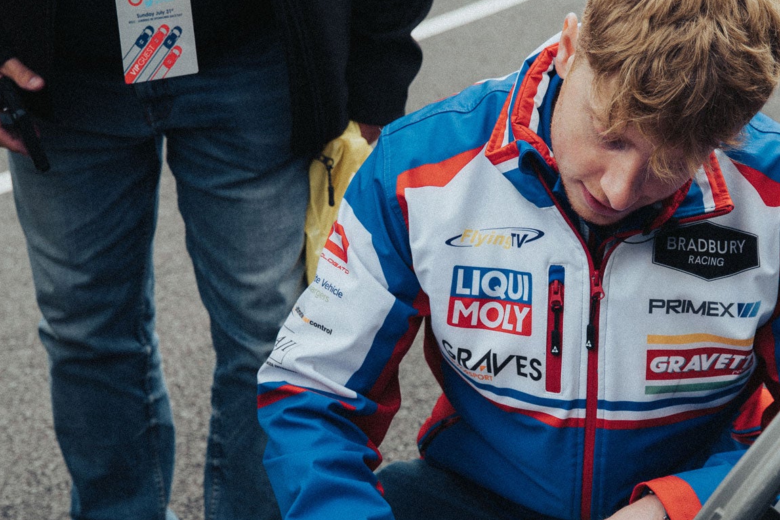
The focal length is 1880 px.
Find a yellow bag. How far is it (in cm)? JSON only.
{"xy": [329, 188], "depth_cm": 222.0}
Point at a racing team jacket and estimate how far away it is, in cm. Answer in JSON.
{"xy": [547, 325], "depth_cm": 181.5}
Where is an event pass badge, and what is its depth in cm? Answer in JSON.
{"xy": [154, 19], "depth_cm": 207.2}
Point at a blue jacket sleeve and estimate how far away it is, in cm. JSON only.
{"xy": [344, 398], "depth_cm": 185.4}
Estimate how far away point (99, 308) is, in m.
2.234
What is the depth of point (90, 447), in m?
2.328
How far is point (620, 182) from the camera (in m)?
1.707
